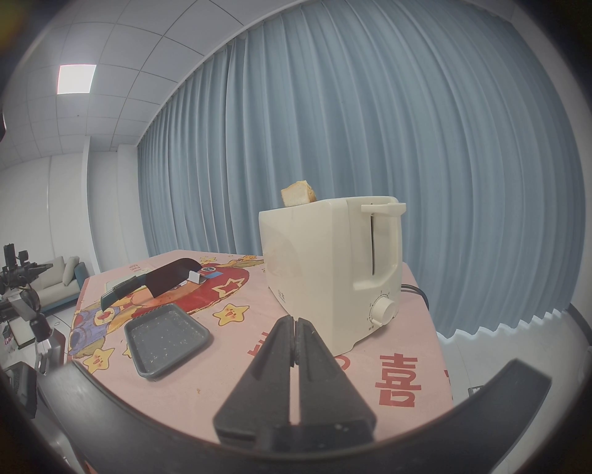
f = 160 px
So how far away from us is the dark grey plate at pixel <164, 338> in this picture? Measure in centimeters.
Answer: 16.7 centimeters.
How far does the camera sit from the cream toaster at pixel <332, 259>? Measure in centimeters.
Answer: 13.1 centimeters.
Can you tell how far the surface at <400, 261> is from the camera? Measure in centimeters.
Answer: 17.7 centimeters.
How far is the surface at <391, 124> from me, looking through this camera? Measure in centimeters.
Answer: 68.1 centimeters.
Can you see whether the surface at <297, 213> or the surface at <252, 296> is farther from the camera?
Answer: The surface at <252, 296>.
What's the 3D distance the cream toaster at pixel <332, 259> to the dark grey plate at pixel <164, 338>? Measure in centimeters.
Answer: 26.0 centimeters.
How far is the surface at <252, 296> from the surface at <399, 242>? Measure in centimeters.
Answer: 26.6 centimeters.
